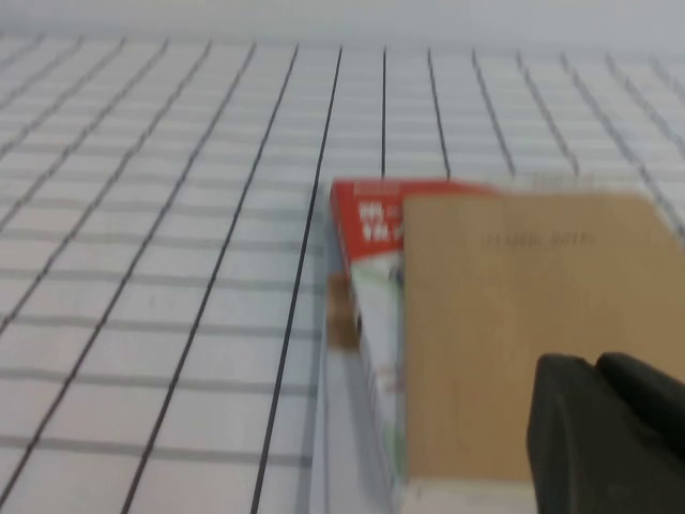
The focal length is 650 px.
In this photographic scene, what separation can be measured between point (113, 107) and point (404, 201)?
0.313m

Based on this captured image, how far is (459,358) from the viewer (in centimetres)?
27.1

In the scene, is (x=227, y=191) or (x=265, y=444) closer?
(x=265, y=444)

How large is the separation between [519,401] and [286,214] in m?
0.222

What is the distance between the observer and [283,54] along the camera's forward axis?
695 mm

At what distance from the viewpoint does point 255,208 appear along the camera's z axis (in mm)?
434

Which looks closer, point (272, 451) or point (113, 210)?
point (272, 451)

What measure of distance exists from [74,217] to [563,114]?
1.360ft

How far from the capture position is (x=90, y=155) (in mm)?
495

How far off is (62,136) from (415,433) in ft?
1.337

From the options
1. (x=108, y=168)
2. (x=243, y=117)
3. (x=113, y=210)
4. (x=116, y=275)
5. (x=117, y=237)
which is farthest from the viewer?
(x=243, y=117)

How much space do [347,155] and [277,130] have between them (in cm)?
7.4

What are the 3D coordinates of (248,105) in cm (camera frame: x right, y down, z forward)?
(-7.8, -14.4, 58.2)

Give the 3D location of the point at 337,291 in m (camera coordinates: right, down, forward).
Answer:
(0.001, 0.013, 0.341)

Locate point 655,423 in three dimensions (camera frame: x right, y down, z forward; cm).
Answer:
(4.4, 2.2, 9.0)

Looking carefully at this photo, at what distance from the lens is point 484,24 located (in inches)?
27.59

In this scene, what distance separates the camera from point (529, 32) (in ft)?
2.309

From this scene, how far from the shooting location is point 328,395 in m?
0.285

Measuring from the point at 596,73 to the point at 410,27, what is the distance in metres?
0.199

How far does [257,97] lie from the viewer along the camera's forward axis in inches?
23.49

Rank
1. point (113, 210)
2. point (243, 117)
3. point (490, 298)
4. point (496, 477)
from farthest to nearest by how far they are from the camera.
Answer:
point (243, 117) → point (113, 210) → point (490, 298) → point (496, 477)

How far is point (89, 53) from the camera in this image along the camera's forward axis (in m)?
0.681

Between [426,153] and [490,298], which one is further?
[426,153]
